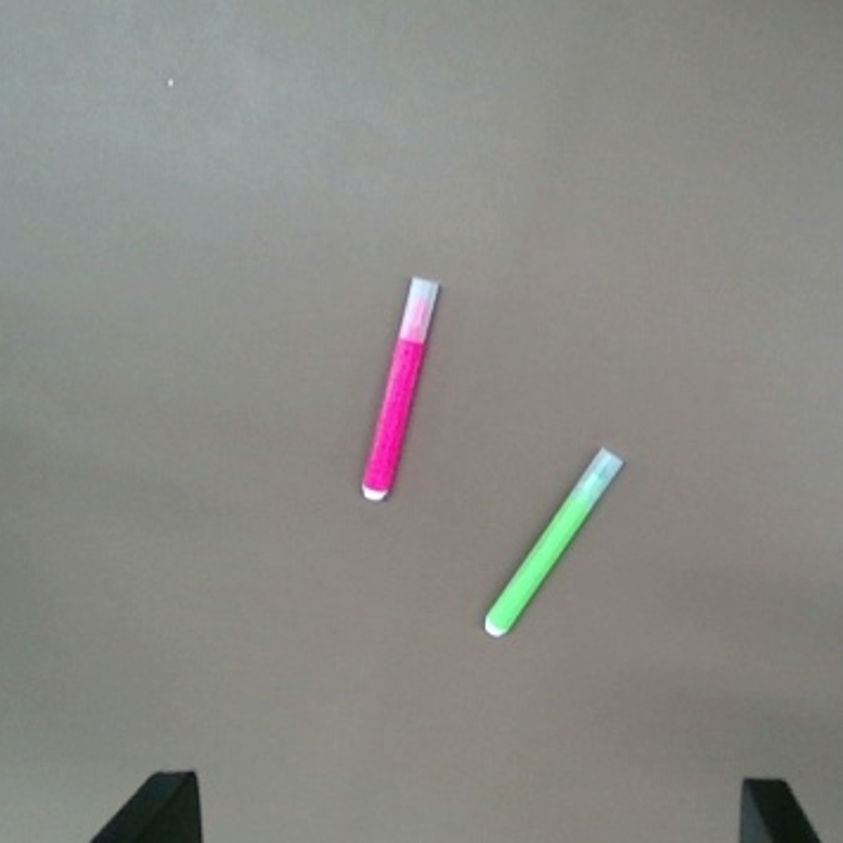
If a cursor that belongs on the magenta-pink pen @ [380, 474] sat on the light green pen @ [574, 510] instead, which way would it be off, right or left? Right.
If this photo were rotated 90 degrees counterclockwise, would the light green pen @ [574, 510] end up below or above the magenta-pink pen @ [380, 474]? Above.
